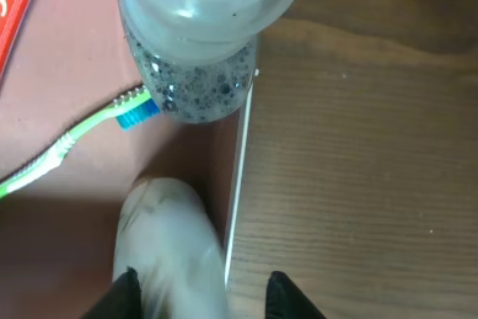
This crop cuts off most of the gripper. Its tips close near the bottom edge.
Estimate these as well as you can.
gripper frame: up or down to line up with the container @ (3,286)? It's down in the gripper's frame.
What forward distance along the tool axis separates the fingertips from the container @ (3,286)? 9.9 cm or so.
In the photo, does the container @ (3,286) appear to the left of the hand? Yes.
